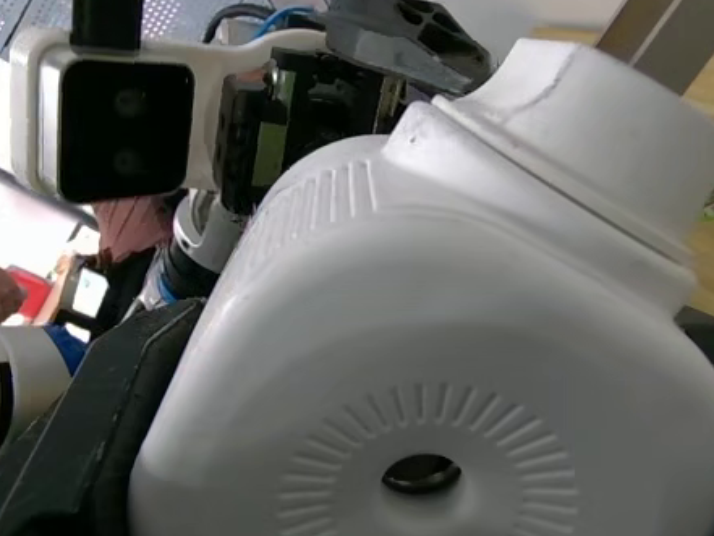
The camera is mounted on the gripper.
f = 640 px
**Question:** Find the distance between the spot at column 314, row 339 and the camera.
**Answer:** It's 59mm away.

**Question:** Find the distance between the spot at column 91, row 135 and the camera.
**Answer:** It's 174mm away.

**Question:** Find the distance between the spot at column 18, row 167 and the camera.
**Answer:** It's 178mm away.

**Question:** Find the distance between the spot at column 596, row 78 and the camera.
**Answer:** It's 62mm away.

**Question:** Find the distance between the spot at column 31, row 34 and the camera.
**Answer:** It's 168mm away.

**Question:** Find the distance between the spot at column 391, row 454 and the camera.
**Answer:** It's 65mm away.

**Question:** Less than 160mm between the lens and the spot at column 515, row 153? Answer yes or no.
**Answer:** yes

